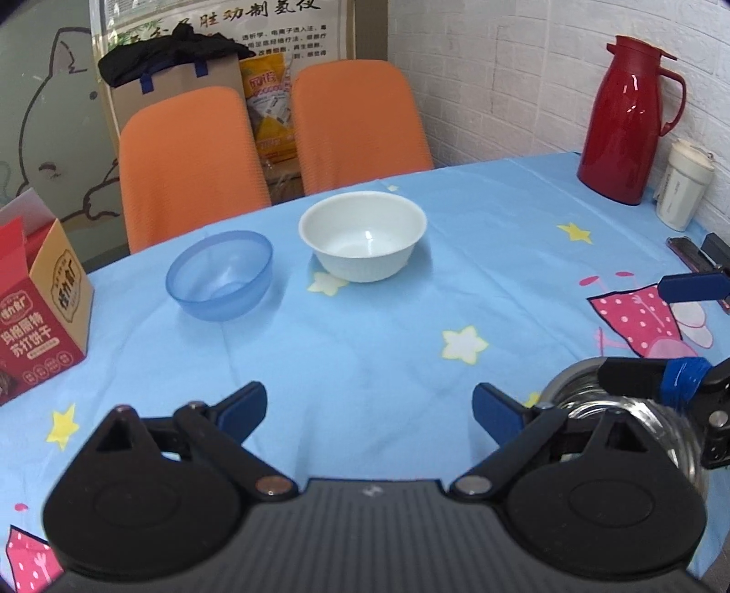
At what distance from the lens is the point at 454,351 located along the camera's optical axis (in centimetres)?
25.5

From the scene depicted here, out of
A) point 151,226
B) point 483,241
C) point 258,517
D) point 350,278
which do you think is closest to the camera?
point 258,517

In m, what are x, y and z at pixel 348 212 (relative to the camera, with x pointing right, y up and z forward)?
(-0.029, 0.093, 0.343)

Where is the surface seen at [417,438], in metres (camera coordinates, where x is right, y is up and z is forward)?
(0.026, -0.087, 0.206)

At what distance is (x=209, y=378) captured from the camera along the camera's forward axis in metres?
0.24

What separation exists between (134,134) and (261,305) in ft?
2.23

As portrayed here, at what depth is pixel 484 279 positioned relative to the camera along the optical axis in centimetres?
31.4

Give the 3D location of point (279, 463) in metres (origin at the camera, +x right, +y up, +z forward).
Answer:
(-0.061, -0.101, 0.192)

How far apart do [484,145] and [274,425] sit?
36.70 inches

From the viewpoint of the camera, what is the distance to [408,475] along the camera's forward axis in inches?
7.38

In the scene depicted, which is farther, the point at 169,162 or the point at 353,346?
the point at 169,162

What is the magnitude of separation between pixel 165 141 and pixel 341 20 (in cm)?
84.0

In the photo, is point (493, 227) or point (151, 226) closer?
point (493, 227)

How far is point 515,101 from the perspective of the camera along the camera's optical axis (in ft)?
2.29

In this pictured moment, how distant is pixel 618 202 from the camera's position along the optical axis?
457 millimetres

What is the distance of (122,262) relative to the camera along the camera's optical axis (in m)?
0.35

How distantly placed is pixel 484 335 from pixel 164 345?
0.902 ft

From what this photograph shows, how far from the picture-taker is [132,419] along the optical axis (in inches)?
2.93

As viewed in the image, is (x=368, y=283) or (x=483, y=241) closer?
(x=368, y=283)

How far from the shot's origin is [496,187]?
46.1 centimetres

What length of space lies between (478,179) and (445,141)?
65.0cm

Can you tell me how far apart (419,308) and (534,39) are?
74.6cm

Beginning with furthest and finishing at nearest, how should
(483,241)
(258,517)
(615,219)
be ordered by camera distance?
(615,219)
(483,241)
(258,517)
